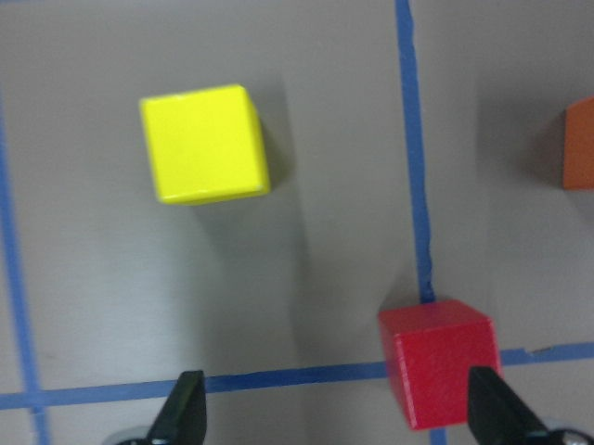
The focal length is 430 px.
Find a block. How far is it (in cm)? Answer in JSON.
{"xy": [433, 340], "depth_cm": 20.8}
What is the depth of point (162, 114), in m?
0.201
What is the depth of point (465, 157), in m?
0.249
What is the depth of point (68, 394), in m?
0.257
